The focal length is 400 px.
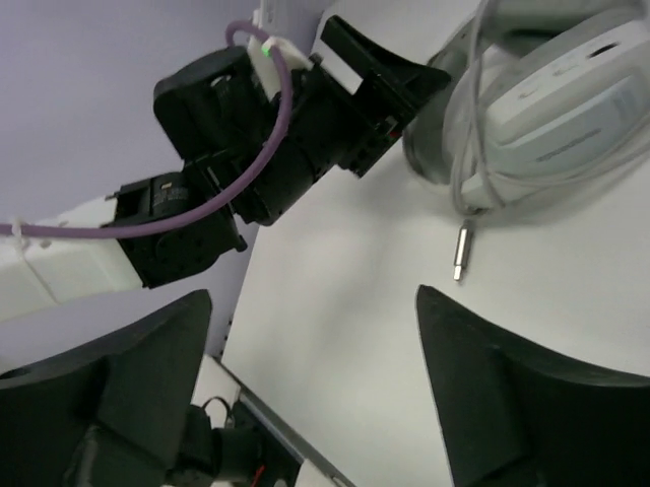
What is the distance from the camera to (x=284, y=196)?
297mm

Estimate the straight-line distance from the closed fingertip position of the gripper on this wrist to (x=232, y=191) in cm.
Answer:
14.4

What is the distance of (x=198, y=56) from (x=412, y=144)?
54.7 centimetres

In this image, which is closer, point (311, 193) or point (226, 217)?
point (226, 217)

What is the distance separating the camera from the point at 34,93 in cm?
61.4

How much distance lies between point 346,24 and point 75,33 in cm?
56.1

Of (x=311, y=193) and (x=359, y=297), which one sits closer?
(x=359, y=297)

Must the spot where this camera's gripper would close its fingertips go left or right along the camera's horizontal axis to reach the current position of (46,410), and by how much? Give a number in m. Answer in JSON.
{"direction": "left", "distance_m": 0.040}

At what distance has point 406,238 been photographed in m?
0.42

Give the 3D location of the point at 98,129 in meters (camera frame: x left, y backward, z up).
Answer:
(0.382, -0.663, 0.195)

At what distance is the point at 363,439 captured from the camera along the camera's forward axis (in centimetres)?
39.3

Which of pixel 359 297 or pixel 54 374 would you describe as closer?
pixel 54 374

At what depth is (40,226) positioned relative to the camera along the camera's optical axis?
0.27 metres

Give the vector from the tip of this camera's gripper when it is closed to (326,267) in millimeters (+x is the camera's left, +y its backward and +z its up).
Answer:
(-4, -380, -8)

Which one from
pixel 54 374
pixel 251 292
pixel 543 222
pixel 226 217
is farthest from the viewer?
pixel 251 292

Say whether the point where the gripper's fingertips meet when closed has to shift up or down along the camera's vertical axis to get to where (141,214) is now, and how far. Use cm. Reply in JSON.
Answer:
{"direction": "up", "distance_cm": 4.1}

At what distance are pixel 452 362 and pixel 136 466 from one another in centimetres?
8.4

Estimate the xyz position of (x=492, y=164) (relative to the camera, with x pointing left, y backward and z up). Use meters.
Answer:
(-0.116, -0.282, 0.058)

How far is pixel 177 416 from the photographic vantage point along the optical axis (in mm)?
119

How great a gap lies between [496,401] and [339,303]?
1.328ft

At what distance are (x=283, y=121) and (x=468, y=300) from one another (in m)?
0.21

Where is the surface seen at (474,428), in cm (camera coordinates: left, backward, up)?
(-3.5, -9.5, -4.4)

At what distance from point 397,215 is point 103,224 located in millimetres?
288

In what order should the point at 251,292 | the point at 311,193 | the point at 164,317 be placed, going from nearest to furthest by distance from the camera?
the point at 164,317
the point at 311,193
the point at 251,292

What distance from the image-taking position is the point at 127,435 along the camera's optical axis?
0.295 ft

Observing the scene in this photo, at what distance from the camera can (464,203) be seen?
13.11 inches

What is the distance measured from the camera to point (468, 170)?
12.12 inches
